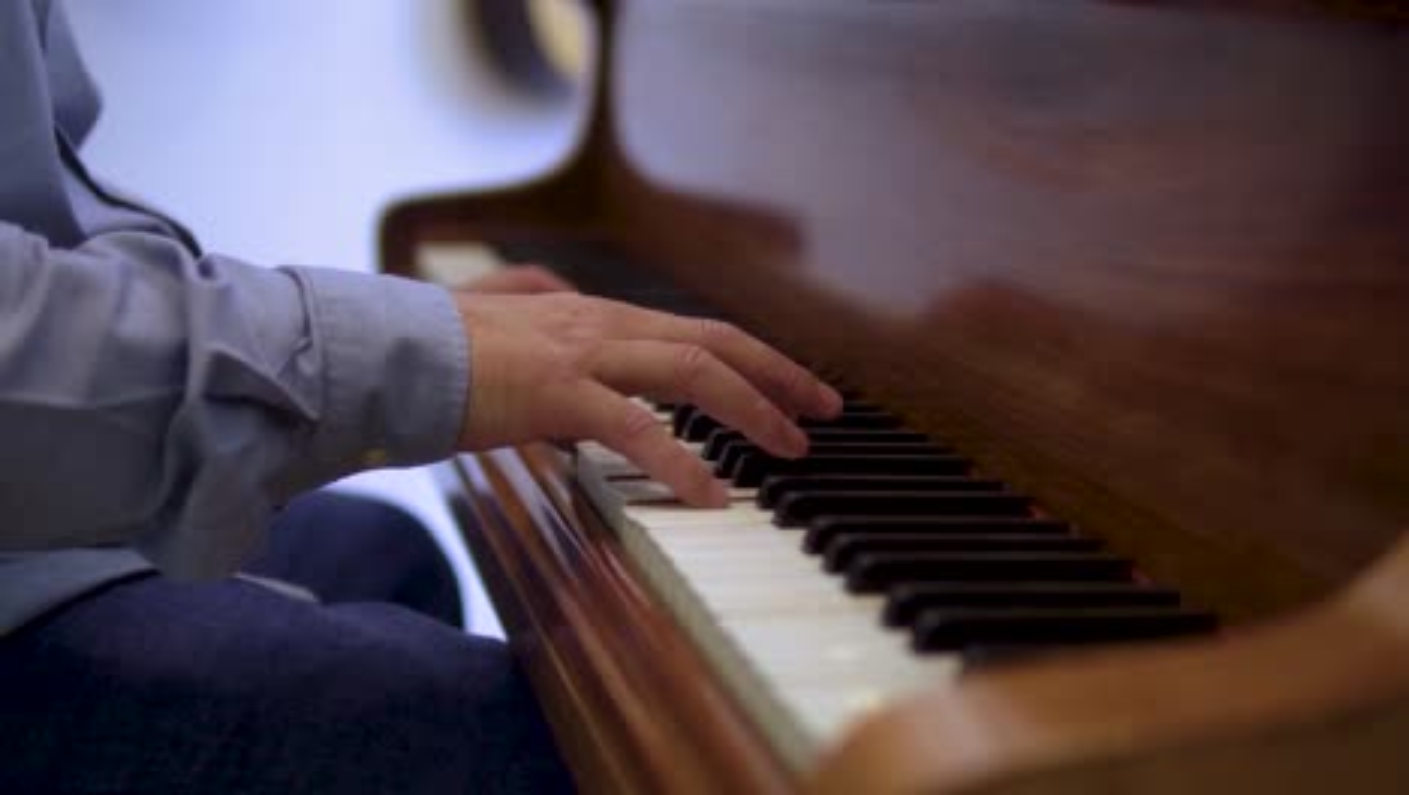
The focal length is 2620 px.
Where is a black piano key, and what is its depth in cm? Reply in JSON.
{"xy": [1052, 624], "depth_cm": 83.7}
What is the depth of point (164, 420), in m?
0.966
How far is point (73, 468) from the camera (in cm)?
95.6
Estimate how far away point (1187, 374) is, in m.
0.940
